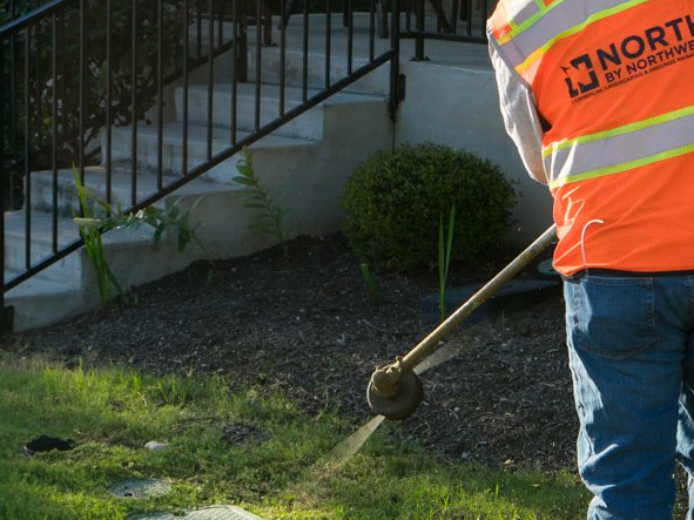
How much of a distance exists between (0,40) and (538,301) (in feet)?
7.36

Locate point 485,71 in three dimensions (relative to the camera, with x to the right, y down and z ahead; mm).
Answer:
(614, -838, 7398)

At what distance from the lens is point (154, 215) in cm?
695

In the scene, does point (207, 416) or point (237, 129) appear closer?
point (207, 416)

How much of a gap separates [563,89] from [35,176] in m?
4.67

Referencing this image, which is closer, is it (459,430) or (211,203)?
(459,430)

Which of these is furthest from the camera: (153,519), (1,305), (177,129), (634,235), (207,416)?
(177,129)

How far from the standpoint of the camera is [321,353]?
6013 mm

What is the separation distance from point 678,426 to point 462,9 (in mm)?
6398

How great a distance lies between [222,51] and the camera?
7.99m

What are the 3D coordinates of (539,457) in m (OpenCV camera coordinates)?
(0.57, 0.58, 4.95)

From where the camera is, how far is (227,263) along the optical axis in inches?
284

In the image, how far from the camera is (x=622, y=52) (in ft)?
10.9

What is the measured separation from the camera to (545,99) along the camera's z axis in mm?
3442

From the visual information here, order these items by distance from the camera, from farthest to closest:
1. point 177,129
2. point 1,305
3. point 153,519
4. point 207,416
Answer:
point 177,129 > point 1,305 > point 207,416 > point 153,519

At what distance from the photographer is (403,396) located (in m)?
4.68

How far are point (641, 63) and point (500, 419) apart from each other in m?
2.13

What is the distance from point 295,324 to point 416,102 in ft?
5.41

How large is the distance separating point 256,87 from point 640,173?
13.6 feet

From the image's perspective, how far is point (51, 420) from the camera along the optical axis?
5467mm

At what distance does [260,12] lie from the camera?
730 centimetres

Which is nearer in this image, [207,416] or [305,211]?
[207,416]

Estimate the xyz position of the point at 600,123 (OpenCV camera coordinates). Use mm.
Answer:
(511, -275, 3353)
